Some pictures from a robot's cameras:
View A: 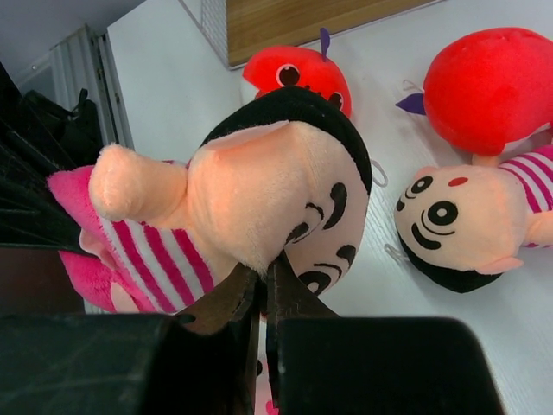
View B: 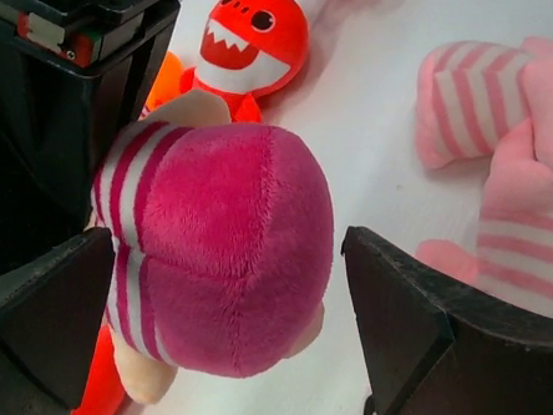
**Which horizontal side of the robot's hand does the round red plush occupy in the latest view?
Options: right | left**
left

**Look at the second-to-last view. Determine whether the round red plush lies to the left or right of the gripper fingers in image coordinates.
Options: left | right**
right

